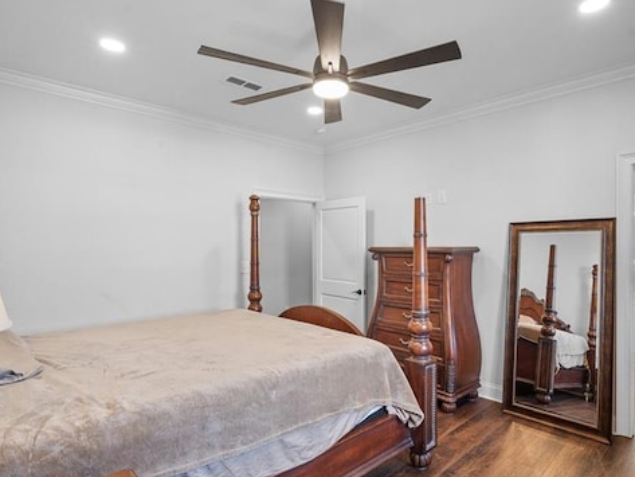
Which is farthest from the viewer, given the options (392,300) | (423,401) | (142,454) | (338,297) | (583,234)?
(338,297)

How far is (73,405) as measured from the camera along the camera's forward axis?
5.00 ft

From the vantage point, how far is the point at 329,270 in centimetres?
466

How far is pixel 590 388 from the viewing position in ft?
8.88

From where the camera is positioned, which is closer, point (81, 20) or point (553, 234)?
point (81, 20)

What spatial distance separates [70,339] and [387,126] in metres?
3.34

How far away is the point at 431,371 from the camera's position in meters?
2.31

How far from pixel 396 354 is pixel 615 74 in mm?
2746

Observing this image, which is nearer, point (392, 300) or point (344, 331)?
point (344, 331)

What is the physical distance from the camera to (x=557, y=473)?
7.20 feet

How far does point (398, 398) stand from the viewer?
2210 millimetres

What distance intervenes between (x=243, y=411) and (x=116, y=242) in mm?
2390

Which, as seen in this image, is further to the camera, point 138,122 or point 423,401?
point 138,122

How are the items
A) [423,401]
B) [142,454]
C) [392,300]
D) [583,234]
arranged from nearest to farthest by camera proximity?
[142,454] < [423,401] < [583,234] < [392,300]

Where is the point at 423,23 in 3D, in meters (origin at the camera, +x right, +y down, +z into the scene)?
(0.61, -1.23, 2.22)

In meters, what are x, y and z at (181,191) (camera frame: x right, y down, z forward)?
(-1.28, -0.45, 3.86)

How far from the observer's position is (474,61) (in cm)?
264

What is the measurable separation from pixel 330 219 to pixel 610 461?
11.0 ft

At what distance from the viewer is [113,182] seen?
350 centimetres

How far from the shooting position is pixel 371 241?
4.46 metres

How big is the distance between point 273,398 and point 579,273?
2499 mm

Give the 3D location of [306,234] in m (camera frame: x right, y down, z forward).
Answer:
(-0.14, -0.06, 6.03)

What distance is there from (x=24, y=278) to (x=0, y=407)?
1.89 metres
